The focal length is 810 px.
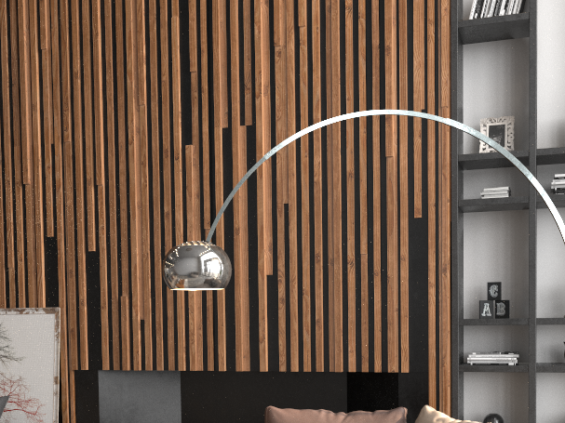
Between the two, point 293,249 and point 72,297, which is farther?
point 72,297

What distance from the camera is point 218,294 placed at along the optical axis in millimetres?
5417

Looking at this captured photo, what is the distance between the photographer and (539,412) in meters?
5.17

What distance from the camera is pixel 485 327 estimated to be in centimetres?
535

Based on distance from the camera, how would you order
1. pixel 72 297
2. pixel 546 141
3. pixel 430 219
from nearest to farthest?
1. pixel 430 219
2. pixel 546 141
3. pixel 72 297

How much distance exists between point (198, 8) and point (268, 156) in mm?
2189

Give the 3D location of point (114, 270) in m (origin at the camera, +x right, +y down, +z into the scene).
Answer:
(-1.17, 0.41, 5.70)

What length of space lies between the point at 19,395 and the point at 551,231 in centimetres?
385

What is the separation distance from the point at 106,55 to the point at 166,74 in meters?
0.49

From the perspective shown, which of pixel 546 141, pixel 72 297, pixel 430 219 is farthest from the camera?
pixel 72 297

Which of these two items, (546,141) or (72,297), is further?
(72,297)

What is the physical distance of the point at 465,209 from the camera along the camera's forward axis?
5.33 metres

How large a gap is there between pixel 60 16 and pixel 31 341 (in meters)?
2.30

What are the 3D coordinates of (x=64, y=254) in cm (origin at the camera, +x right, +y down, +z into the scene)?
(-155, 31, 585)

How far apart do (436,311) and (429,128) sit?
111 cm

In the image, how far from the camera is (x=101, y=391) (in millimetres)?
5679

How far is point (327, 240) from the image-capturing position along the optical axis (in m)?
5.26

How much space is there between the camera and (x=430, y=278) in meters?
5.01

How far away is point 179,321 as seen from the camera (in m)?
5.48

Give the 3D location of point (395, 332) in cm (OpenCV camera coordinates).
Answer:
(70, 75, 504)

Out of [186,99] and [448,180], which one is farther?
[186,99]

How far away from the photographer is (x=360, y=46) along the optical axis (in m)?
5.32

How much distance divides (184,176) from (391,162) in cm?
141
